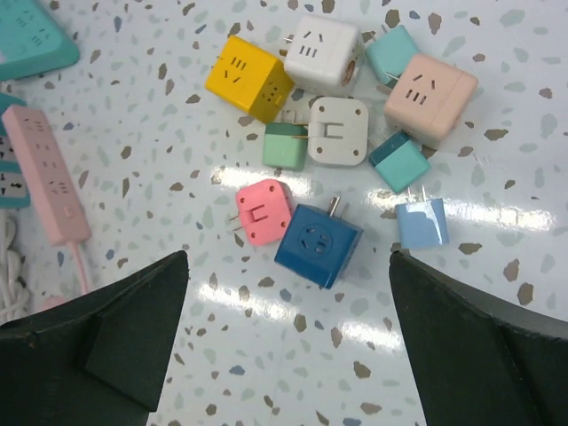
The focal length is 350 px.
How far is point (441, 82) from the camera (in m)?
0.279
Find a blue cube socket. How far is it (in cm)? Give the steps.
Position in the image: (318, 244)
Endpoints: (303, 276), (331, 215)
Size in the image = sqrt((331 - 303)^2 + (276 - 215)^2) = 67 px
Actual size ≈ 5.9 cm
Distance = focal length * actual size / size in the image = 350 * 5.9 / 67 = 30.8 cm
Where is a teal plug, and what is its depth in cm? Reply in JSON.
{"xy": [389, 55], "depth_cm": 32.2}
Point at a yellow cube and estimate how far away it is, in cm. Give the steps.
Position in the image: (249, 77)
Endpoints: (218, 61), (286, 99)
Size in the image = sqrt((286 - 218)^2 + (99 - 61)^2) = 78 px
Actual size ≈ 7.8 cm
Distance = focal length * actual size / size in the image = 350 * 7.8 / 78 = 35.0 cm
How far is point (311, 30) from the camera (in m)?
0.314
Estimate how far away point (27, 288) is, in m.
0.501
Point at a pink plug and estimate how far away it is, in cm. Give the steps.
Position in the image: (264, 210)
Endpoints: (254, 183), (275, 240)
Size in the image = sqrt((275 - 254)^2 + (240 - 183)^2) = 61 px
Actual size ≈ 6.4 cm
Distance = focal length * actual size / size in the image = 350 * 6.4 / 61 = 36.7 cm
